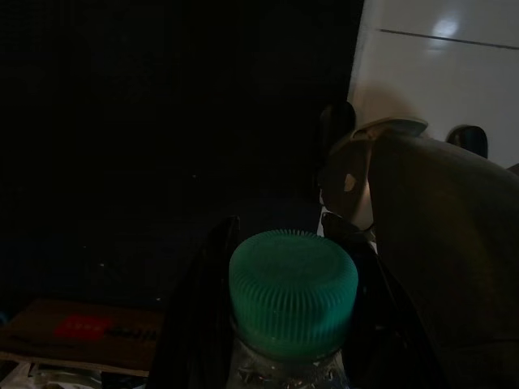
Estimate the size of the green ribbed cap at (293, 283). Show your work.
Actual size ≈ 2.8 cm
Edges: (293, 231), (293, 360)
Size in pixels = 360 - 231 = 129 px
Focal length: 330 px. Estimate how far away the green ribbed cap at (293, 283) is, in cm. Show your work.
Depth = focal length * actual size / size in pixels = 330 * 2.8 / 129 = 7.2 cm
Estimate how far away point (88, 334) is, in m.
0.649
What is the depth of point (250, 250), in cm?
7.7
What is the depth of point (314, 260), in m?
0.074
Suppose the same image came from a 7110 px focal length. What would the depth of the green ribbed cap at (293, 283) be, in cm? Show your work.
Depth = focal length * actual size / size in pixels = 7110 * 2.8 / 129 = 154.3 cm
